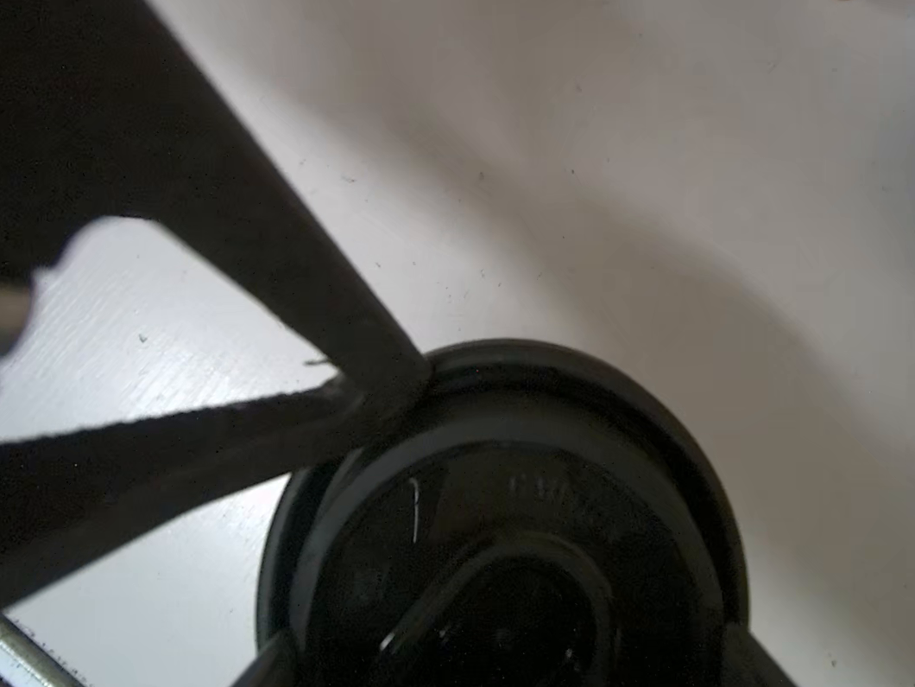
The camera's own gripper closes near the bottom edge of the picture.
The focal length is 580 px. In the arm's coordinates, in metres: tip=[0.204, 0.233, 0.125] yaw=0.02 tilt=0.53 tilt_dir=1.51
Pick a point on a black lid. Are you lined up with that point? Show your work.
Black lid: pixel (506, 544)
Going straight down, the gripper lands at: (503, 663)
Error right in the image ≈ -0.001 m
Error up in the image ≈ 0.020 m
Image right, in the arm's axes = (cos(yaw), sin(yaw)) = (cos(0.02), sin(0.02)) = (1.000, 0.020)
Image up, in the arm's axes = (-sin(yaw), cos(yaw)) = (-0.020, 1.000)
Move = error right * image right + error up * image up = -0.001 * (1.000, 0.020) + 0.020 * (-0.020, 1.000) = (-0.001, 0.020) m
Goal = tip + move = (0.204, 0.233) + (-0.001, 0.020) = (0.203, 0.253) m
Distance to move = sqrt((-0.001)^2 + 0.020^2) = 0.02002 m
Lined up (within 0.02 m)? 0.02002 >= 0.02, so no
